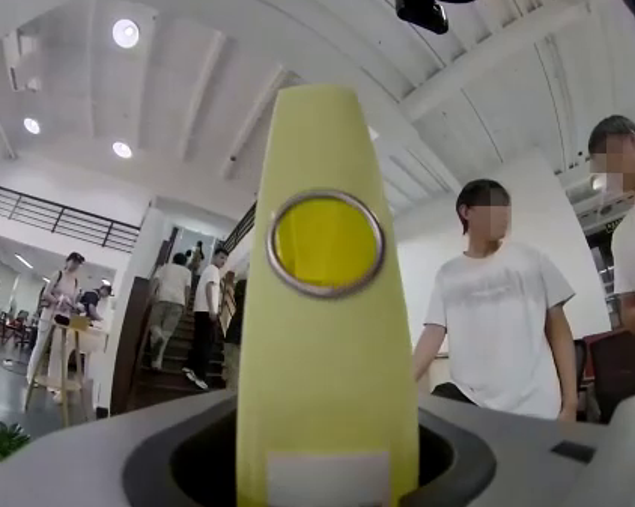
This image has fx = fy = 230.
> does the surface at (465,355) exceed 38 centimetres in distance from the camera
yes
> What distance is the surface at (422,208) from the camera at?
roughly 279 centimetres
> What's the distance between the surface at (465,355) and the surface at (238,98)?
roughly 662 centimetres
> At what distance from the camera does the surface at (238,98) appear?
roughly 503 centimetres
